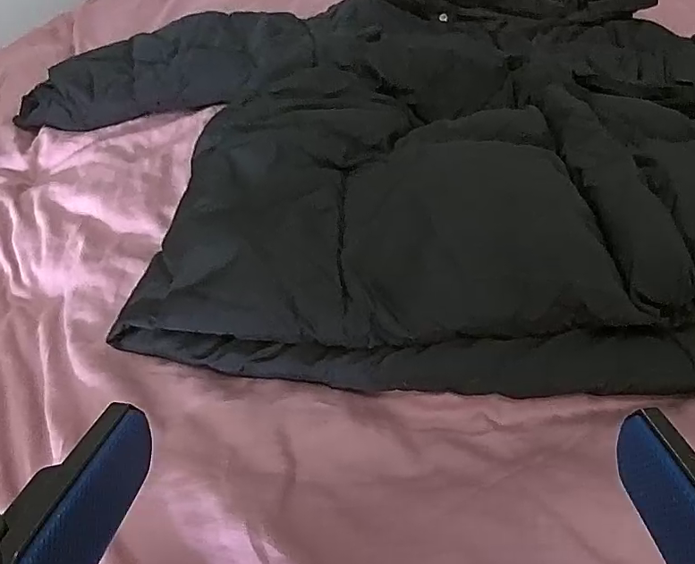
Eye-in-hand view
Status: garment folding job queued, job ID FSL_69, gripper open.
[request] Tell me the distance between the black puffer coat at pixel (509, 197) and the spot at (18, 342).
[reply] 0.368 metres
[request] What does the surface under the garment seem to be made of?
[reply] It seems to be a soft, slightly shiny woven fabric.
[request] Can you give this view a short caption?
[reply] Dark padded coat on pink bedding
[request] Is the spot at (38, 125) set back farther from the camera than the spot at (421, 230)?
[reply] yes
[request] What is the distance between the camera and the black puffer coat at pixel (509, 197)?
[reply] 0.337 metres
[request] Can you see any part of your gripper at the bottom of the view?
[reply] Yes, two blue and black fingers show at the lower left and lower right.
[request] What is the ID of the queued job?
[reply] FSL_69
